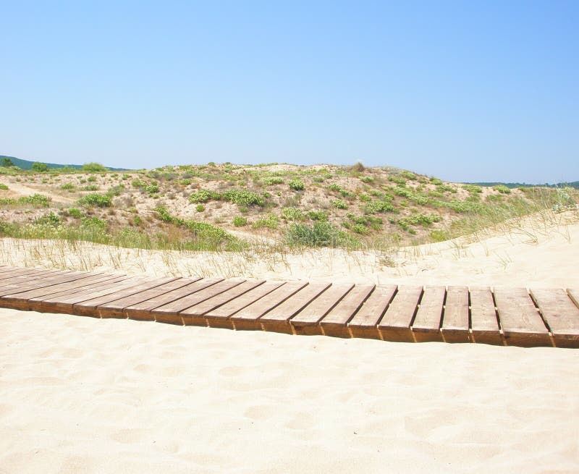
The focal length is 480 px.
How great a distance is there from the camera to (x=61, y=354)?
3516 millimetres

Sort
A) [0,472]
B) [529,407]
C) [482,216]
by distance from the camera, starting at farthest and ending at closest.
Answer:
[482,216] → [529,407] → [0,472]

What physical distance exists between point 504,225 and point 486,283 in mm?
3209

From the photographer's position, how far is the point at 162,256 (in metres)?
7.48

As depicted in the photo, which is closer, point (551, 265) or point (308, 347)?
point (308, 347)

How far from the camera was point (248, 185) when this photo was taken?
25.3 m

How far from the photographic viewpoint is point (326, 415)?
246 cm

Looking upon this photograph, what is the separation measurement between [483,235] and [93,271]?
20.6ft

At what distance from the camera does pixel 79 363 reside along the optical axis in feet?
10.9

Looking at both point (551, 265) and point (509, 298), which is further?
point (551, 265)

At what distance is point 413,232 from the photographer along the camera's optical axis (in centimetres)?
2006

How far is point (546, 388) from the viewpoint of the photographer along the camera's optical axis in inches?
104

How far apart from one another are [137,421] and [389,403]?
1324mm

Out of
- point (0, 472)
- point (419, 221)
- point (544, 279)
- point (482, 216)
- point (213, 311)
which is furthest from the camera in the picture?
point (419, 221)

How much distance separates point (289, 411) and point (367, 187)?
975 inches

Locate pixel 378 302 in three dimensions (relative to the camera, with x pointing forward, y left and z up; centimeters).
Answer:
(439, -83, -61)

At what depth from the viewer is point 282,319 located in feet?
13.0

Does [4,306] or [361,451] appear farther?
[4,306]

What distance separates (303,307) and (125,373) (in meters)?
1.73

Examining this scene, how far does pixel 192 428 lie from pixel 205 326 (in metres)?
1.89

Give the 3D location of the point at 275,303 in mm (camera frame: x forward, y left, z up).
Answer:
(4488, 133, -629)

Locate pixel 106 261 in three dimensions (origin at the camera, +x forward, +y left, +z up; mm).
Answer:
(7395, 2843, -383)

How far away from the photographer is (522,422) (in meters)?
2.28
